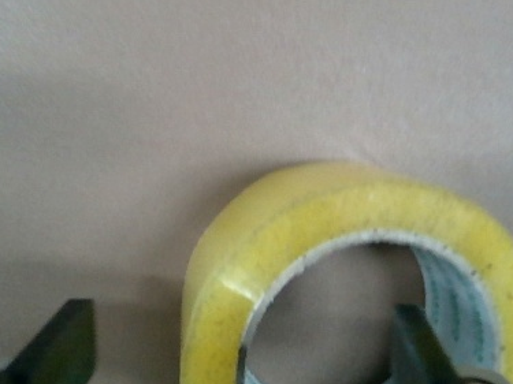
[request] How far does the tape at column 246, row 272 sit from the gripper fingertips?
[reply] Distance is 4.1 centimetres.
